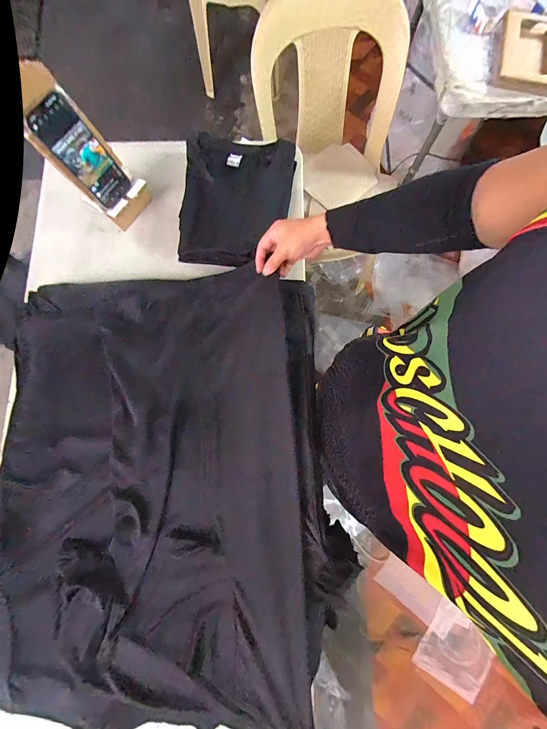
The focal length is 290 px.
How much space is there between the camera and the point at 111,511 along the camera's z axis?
507 millimetres

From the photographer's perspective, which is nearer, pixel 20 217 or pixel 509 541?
pixel 509 541

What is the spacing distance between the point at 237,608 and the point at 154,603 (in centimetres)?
14.1

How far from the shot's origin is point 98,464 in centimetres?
52.0

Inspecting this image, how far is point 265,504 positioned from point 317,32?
3.981 ft

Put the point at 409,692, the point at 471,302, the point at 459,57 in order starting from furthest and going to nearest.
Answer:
the point at 409,692, the point at 459,57, the point at 471,302

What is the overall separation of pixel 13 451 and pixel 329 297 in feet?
4.262

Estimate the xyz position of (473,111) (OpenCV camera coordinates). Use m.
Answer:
(0.521, -0.657, 0.745)

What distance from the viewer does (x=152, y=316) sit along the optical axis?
56.7cm

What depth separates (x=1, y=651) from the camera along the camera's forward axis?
0.467m

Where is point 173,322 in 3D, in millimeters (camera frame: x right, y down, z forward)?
(-197, -84, 565)

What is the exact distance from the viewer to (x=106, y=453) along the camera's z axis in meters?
0.525

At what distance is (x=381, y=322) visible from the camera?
1.406 metres

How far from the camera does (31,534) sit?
49.5 cm

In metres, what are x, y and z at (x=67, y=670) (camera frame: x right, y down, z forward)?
(-0.332, 0.492, 0.461)

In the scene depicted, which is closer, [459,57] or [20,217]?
[459,57]

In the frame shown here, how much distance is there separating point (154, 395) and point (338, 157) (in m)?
1.037

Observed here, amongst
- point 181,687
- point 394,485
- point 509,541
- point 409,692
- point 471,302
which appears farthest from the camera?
point 409,692

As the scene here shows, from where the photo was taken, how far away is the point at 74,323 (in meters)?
0.573

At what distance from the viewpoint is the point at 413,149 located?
1.318m

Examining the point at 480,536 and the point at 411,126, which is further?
the point at 411,126

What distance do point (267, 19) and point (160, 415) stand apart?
1.110 m

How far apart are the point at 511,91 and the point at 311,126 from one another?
22.35 inches
